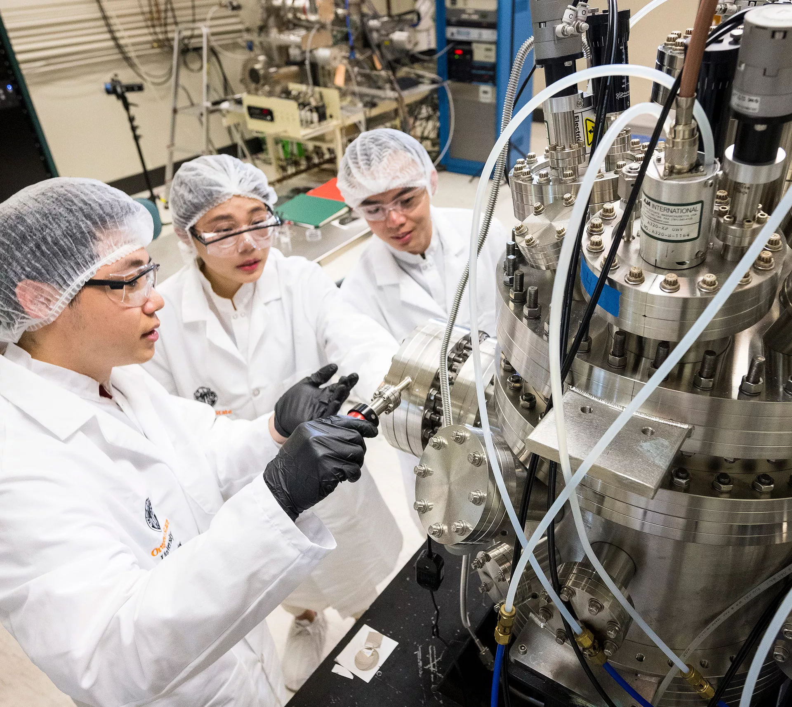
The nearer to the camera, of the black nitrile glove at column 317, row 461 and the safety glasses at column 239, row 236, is the black nitrile glove.
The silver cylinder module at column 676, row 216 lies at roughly 660 mm from the camera.
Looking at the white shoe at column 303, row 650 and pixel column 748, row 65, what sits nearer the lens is pixel column 748, row 65.
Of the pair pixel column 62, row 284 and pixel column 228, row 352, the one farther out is pixel column 228, row 352.
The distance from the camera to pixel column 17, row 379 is 1083 mm.
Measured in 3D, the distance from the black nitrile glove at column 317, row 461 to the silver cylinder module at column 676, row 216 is 549 mm.
